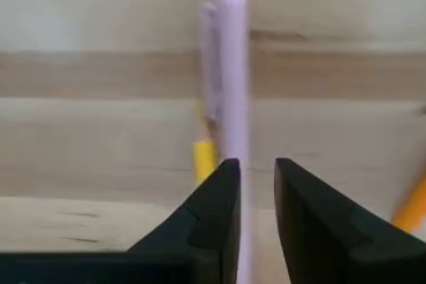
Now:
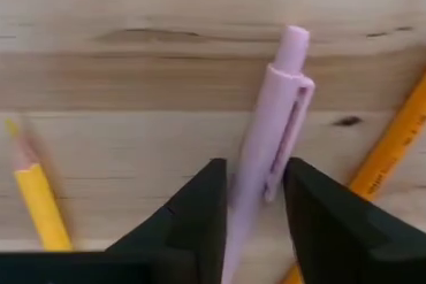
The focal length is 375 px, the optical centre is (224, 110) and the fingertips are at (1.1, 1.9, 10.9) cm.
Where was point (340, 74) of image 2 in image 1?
[425, 68]
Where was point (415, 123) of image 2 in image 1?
out of view
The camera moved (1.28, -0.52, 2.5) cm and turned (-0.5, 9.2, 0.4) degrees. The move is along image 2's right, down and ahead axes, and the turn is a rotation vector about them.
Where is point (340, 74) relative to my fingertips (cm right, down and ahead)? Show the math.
Same point in image 1: (425, 68)
Lens distortion: small, but there's too little parallax to triangulate reliably
Depth ≈ 10.3 cm
Right of the camera = (x - centre x) · depth / focal length = (340 - 224) · 10.3 / 375 = 3.2 cm
Down from the camera = (y - centre y) · depth / focal length = (74 - 110) · 10.3 / 375 = -1.0 cm
From the fingertips = (right, down, depth) - fingertips = (3.2, -1.0, 10.3) - (1.1, 1.9, 10.9) = (2.1, -2.9, -0.6) cm
Is that point where the fingertips would close? no
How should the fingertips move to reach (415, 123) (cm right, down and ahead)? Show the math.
Same point in image 1: out of view, so can't triangulate
Depth ≈ 10.1 cm
Right of the camera = (x - centre x) · depth / focal length = (415 - 224) · 10.1 / 375 = 5.1 cm
Down from the camera = (y - centre y) · depth / focal length = (123 - 110) · 10.1 / 375 = 0.4 cm
From the fingertips = (right, down, depth) - fingertips = (5.1, 0.4, 10.1) - (1.1, 1.9, 10.9) = (4.0, -1.5, -0.8) cm
Is that point where the fingertips would close? maybe
